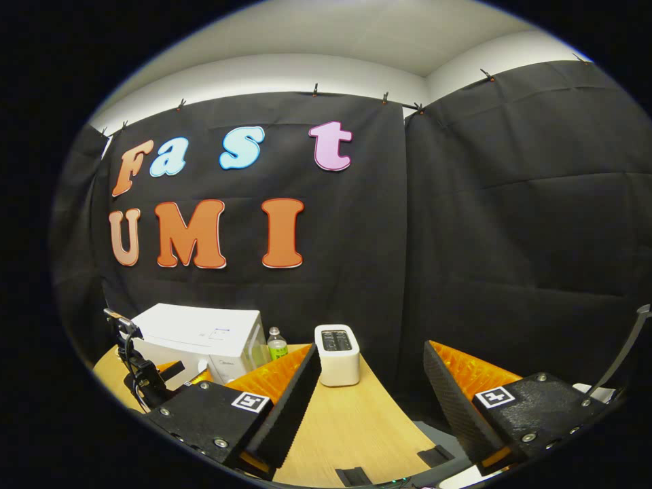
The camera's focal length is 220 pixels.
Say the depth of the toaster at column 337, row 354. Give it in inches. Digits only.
20.6

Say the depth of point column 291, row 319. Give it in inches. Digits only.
34.7

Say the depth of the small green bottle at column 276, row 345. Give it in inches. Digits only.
22.9

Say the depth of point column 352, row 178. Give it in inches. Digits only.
35.9

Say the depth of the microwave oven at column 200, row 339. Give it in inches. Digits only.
16.6

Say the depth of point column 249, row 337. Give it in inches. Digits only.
19.1

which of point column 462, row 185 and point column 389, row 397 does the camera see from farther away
point column 462, row 185

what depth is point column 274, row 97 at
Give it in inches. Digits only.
32.0

